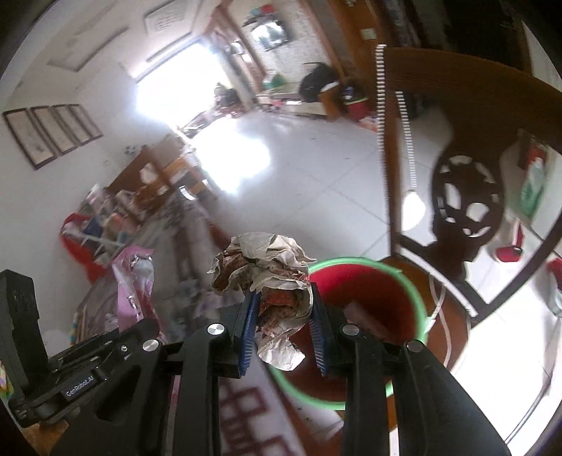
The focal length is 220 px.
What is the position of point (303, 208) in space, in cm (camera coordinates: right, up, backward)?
(15.9, 19.0, -149.2)

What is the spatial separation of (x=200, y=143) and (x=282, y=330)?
14.890ft

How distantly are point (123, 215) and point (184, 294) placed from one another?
1.497 metres

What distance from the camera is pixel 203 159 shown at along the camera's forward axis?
3.193 metres

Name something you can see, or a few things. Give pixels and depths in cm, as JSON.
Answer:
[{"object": "red bucket", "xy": [415, 298], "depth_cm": 25.5}, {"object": "crumpled paper", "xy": [267, 270], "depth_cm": 11.1}]

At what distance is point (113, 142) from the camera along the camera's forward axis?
2254mm

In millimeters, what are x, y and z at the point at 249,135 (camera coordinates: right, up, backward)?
(-451, 1461, -2898)

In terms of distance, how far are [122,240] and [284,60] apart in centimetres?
297.7

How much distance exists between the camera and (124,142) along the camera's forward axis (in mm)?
2542

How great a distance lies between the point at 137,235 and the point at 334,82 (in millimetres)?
2395

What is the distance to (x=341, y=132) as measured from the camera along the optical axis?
187.8 cm

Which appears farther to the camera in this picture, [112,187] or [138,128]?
[138,128]

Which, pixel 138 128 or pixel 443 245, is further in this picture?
pixel 138 128

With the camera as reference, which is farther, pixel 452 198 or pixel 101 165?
pixel 101 165

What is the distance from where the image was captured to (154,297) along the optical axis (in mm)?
398

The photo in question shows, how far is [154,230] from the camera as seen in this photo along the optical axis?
607mm

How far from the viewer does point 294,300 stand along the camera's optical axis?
0.110 m

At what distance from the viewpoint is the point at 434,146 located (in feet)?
4.135
